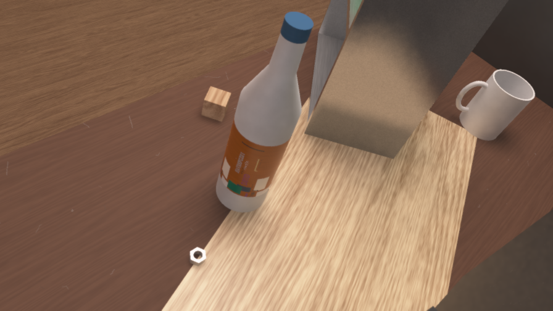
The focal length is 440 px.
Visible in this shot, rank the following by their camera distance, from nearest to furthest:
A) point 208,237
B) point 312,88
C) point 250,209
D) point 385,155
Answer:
point 208,237 → point 250,209 → point 385,155 → point 312,88

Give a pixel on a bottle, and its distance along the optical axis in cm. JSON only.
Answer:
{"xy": [264, 121], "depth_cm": 49.9}

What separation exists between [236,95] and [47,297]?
1.437ft

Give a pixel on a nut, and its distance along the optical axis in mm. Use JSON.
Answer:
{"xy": [199, 252], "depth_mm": 577}

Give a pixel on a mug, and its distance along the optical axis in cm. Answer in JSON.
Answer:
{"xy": [494, 103], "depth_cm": 83.8}

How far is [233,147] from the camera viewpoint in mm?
556

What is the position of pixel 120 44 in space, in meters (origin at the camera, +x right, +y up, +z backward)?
(-0.605, 0.428, -1.706)

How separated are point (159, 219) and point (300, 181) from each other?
229 mm

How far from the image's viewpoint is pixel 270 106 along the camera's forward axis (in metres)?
0.491

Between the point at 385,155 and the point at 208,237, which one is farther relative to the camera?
the point at 385,155

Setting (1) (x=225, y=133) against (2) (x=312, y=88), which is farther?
(2) (x=312, y=88)

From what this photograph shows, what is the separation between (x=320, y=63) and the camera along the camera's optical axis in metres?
0.898

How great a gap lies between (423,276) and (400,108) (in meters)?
0.260

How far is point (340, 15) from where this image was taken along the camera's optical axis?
3.052ft

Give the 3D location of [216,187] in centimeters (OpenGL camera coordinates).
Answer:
(-8.7, -4.7, -64.5)

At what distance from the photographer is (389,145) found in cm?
77.0

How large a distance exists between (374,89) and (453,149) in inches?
10.64

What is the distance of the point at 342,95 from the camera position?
0.701 meters

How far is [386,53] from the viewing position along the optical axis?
0.635 meters

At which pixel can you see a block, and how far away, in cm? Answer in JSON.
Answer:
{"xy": [216, 103], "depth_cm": 71.5}

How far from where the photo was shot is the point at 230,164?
0.578 m
